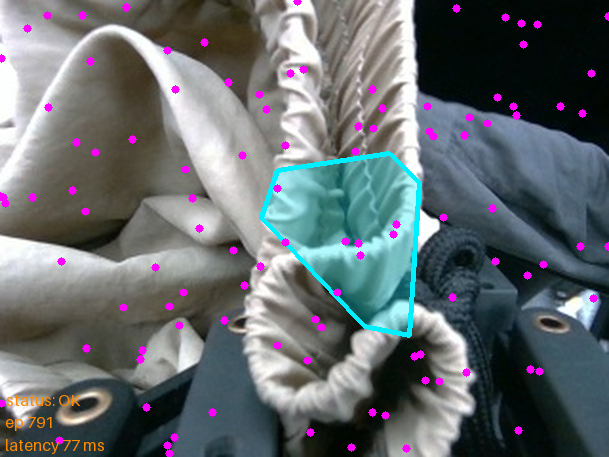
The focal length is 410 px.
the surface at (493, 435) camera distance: 0.067 meters.
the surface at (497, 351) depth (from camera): 0.072 meters.
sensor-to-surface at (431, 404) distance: 0.056 meters.
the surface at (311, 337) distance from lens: 0.066 meters.
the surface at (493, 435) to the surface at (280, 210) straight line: 0.053 meters.
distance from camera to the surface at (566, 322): 0.068 meters.
